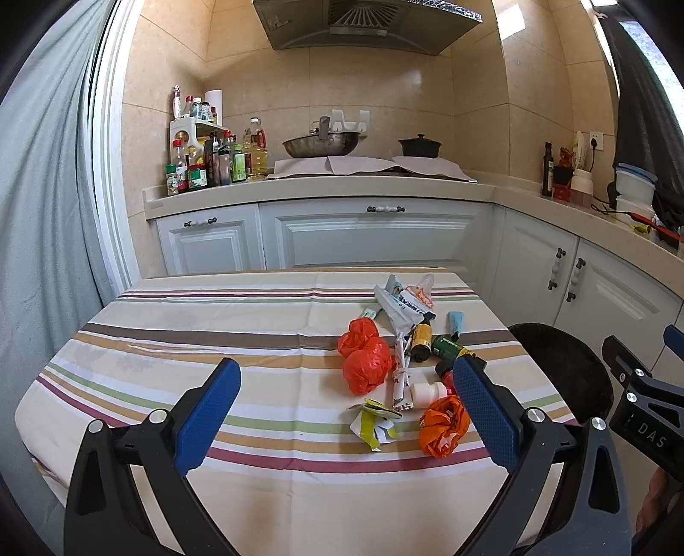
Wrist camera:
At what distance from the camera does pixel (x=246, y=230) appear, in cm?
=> 77.3 cm
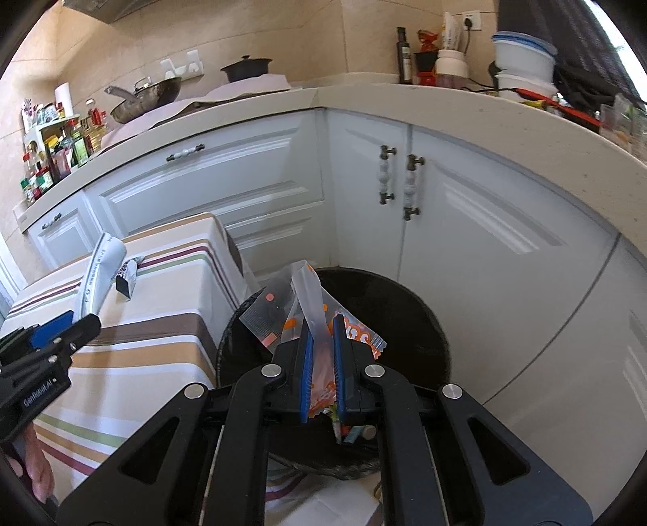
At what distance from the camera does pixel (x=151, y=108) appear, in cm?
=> 59.6 cm
